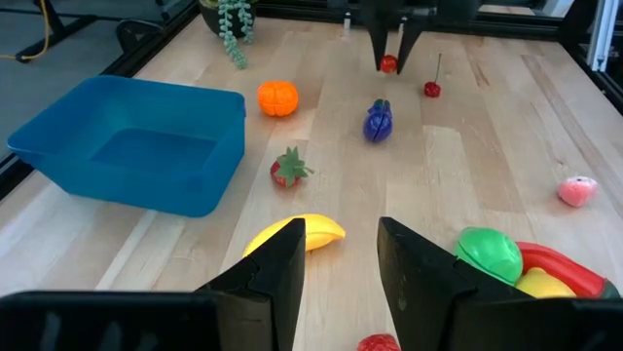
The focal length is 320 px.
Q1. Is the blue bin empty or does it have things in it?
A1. The blue bin is empty.

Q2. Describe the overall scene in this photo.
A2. A light wooden table holds an empty blue bin and a scattering of toy-like fruits and vegetables, including a banana and a strawberry. Black gripper fingers reach in from the bottom, and another dark gripper is at the top near a small red item. Part of a trailing green plant shows near the top edge.

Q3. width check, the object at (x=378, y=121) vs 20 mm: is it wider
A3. Yes.

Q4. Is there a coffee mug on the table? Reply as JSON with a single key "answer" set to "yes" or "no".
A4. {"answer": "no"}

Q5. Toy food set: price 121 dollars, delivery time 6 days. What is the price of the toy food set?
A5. 121 dollars

